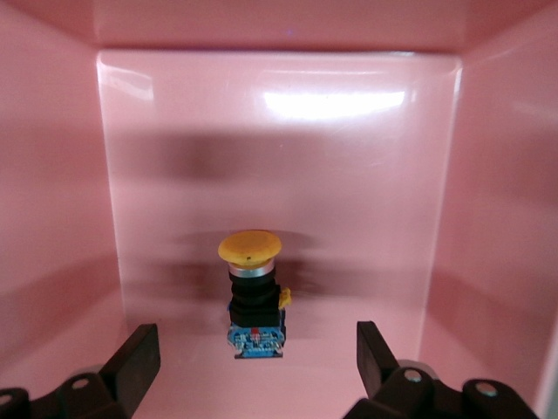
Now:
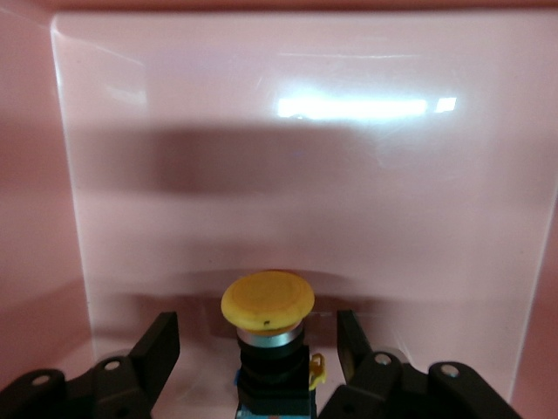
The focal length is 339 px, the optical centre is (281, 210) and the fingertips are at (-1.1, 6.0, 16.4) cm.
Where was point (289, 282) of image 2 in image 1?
[265, 236]
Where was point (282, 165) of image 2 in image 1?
[259, 156]
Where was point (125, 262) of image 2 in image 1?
[147, 229]
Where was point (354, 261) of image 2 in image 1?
[311, 223]
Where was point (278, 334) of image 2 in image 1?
[257, 267]
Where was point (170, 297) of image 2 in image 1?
[181, 253]
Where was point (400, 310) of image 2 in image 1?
[343, 259]
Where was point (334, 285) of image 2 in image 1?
[297, 240]
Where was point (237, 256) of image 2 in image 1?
[229, 221]
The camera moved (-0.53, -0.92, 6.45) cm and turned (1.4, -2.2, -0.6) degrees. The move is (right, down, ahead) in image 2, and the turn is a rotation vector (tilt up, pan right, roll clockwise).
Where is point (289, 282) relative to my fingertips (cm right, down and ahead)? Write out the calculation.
Match in image 1: (265, 236)
Lens distortion: small
Corrected for the turn = (265, 236) rotated by (-1.4, 2.2, 0.6) degrees = (278, 244)
Disparity in y = 244 - 282 = -38 px
Pixels from centre = 244 - 210 = 34 px
Depth = (focal length * move down - pixels from centre * move ahead) / disparity = (339 * (-0.92) - 34 * 6.45) / (-38) = (-311.88 - 219.3) / (-38) = -531.18 / (-38) = 14.0 cm
Right of the camera = (x - centre x) * depth / focal length = (289 - 281) * 14.0 / 339 = 0.3 cm
Down from the camera = (y - centre y) * depth / focal length = (282 - 210) * 14.0 / 339 = 3.0 cm
Offset = (right, down, depth) - fingertips = (0.3, 3.0, 14.0) - (-1.1, 6.0, 16.4) = (1.4, -3.0, -2.4) cm
Would closing now pinch that exact spot? no
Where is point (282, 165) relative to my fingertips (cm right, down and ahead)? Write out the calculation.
Match in image 1: (259, 156)
Lens distortion: small
Corrected for the turn = (259, 156) rotated by (-1.4, 2.2, 0.6) degrees = (273, 164)
Disparity in x = 273 - 282 = -9 px, too small to triangulate
Depth ~ 14.7 cm
Right of the camera = (x - centre x) * depth / focal length = (282 - 281) * 14.7 / 339 = 0.0 cm
Down from the camera = (y - centre y) * depth / focal length = (165 - 210) * 14.7 / 339 = -2.0 cm
Offset = (right, down, depth) - fingertips = (0.0, -2.0, 14.7) - (-1.1, 6.0, 16.4) = (1.1, -8.0, -1.7) cm
Would closing now pinch that exact spot? no
